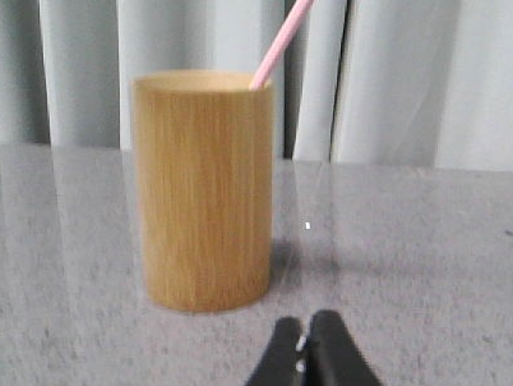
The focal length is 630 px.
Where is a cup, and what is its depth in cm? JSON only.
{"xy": [203, 128], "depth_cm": 33.4}
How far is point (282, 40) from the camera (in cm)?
33.9
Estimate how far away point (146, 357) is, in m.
0.32
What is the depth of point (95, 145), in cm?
75.6
